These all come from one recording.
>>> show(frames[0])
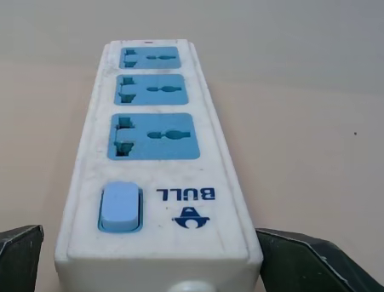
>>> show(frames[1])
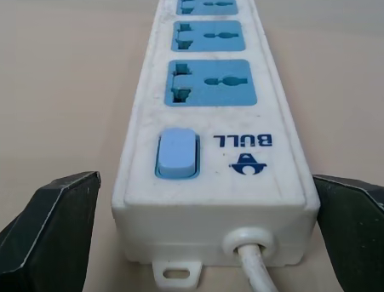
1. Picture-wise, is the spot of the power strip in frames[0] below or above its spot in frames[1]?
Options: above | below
below
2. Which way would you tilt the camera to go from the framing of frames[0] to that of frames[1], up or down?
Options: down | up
down
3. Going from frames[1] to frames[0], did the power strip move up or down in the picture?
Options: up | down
down
